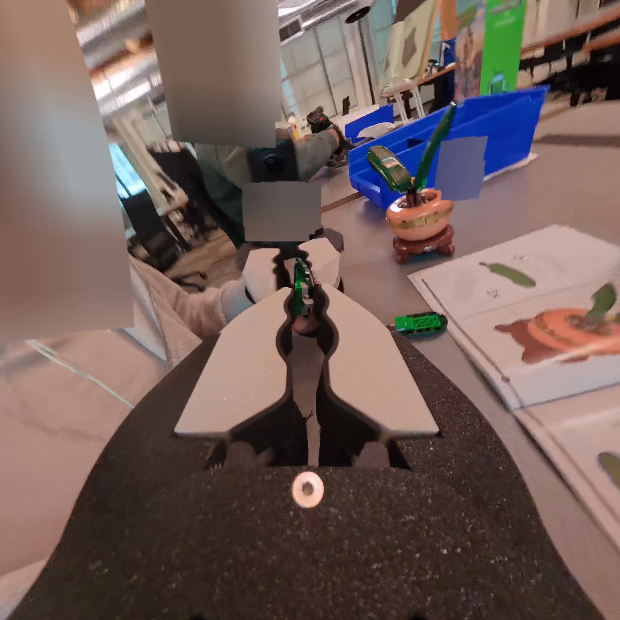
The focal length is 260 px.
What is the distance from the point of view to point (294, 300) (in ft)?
0.414

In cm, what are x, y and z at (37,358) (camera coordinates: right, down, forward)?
(-18.1, 3.2, 17.3)

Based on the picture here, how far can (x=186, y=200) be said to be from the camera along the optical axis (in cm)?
403.5

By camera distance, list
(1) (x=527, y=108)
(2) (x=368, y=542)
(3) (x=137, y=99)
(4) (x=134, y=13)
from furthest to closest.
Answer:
(3) (x=137, y=99), (4) (x=134, y=13), (1) (x=527, y=108), (2) (x=368, y=542)

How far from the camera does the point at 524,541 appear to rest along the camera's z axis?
4.6cm

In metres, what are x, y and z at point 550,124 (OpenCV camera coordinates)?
(0.533, -0.410, 0.576)

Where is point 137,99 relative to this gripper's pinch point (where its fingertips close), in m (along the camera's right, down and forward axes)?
(-3.239, -3.947, 4.749)

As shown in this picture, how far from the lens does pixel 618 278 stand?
22.3 cm

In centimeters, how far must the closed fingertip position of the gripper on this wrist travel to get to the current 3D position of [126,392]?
16.7

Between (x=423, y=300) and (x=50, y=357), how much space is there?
32.9cm

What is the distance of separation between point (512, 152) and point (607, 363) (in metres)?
0.463

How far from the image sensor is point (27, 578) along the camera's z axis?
4.48 inches

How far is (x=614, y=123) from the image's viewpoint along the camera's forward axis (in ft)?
1.525

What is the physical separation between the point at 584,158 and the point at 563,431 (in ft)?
1.589

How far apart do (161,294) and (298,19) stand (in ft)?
22.797

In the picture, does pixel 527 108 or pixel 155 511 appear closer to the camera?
pixel 155 511

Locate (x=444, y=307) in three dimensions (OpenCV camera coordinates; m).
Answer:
(0.142, -0.003, 0.274)

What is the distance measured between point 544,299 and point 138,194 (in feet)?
8.906

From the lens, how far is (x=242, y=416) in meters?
0.066

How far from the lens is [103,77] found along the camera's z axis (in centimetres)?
420.3

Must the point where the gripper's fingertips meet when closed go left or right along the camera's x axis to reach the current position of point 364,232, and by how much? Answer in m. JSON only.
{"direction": "right", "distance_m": 0.106}

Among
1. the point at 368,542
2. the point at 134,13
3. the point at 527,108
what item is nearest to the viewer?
the point at 368,542

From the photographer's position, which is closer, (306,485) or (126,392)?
(306,485)

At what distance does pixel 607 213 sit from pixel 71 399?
0.533 meters

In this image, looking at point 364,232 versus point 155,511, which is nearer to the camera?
point 155,511

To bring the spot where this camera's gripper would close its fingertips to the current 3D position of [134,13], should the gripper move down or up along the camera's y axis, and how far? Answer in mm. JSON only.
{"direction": "up", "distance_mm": 3703}

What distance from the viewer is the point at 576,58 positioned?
2204mm
